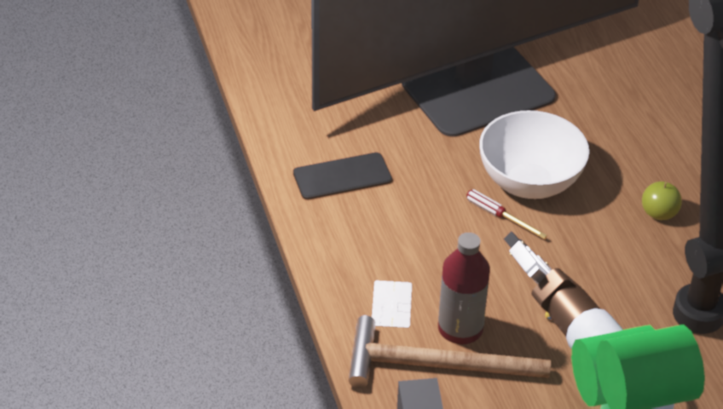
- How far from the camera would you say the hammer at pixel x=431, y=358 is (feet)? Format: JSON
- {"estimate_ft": 6.9}
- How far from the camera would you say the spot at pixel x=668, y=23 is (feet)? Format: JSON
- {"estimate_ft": 8.9}
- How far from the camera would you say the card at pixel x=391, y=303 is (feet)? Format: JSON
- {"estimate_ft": 7.3}
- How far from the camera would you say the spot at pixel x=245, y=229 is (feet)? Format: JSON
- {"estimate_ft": 10.7}
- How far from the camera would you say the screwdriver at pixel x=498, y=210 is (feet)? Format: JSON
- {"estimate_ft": 7.7}
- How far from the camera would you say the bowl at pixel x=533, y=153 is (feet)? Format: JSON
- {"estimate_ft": 8.0}
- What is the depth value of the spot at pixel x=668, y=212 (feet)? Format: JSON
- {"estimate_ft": 7.6}
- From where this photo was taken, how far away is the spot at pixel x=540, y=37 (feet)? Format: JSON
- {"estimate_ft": 8.3}
